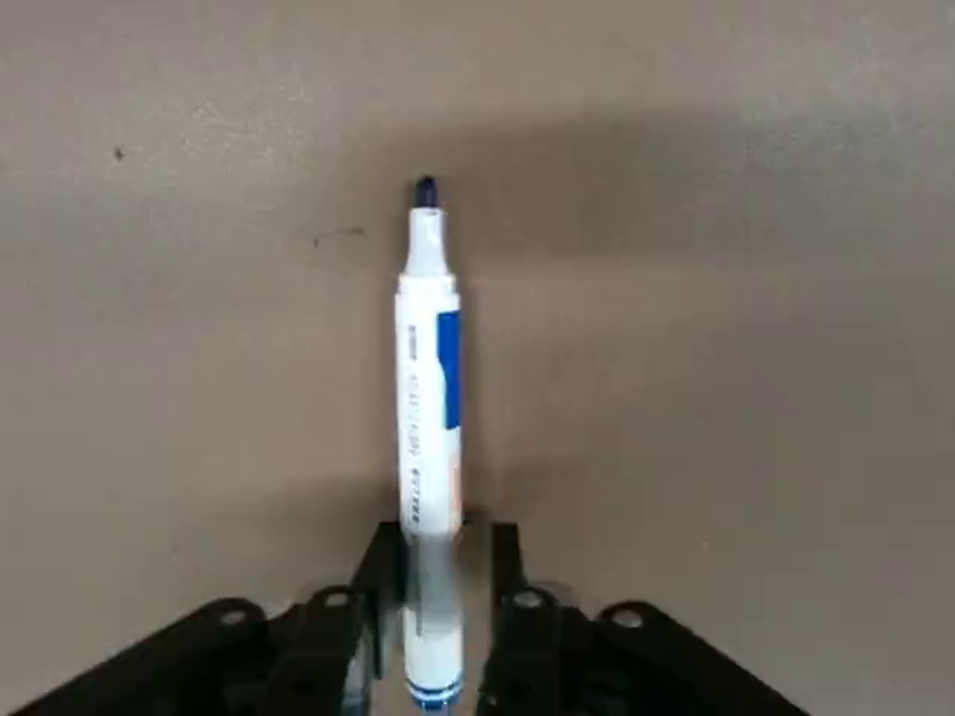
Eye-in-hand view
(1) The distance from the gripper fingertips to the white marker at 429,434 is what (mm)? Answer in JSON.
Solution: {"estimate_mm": 42}
